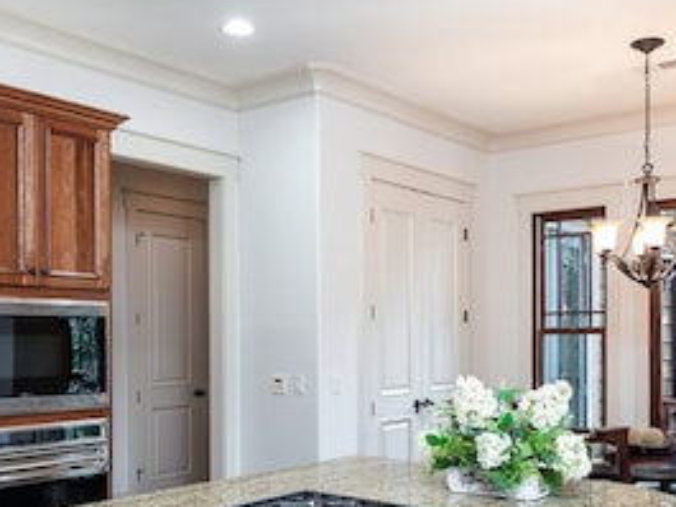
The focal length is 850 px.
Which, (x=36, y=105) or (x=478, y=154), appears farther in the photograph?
(x=478, y=154)

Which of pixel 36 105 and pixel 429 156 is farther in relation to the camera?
pixel 429 156

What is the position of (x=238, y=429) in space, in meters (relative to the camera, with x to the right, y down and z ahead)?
(-0.59, 1.06, 5.01)

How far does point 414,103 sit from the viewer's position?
218 inches

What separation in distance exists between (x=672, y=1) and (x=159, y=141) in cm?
270

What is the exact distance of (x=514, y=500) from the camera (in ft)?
7.69

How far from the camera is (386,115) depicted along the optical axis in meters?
5.41

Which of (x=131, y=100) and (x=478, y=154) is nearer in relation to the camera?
(x=131, y=100)

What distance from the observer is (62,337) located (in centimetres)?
372

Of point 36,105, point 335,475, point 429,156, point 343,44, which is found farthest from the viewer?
point 429,156

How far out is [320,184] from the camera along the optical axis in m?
4.84

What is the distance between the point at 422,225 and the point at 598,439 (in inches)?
87.8

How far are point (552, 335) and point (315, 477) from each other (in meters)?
3.76

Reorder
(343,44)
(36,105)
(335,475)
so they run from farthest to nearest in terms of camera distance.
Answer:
(343,44) → (36,105) → (335,475)

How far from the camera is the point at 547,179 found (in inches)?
242

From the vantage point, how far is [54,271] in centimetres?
374

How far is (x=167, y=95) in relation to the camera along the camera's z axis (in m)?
4.91

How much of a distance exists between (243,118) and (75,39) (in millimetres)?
1131

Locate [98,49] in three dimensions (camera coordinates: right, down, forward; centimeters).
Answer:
(-122, -102, 454)

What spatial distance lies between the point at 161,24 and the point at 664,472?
3.19m

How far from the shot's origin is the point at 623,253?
18.5 feet

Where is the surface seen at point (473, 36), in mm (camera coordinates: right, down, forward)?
(687, -1075, 4387)

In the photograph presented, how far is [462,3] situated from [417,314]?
2.27 metres
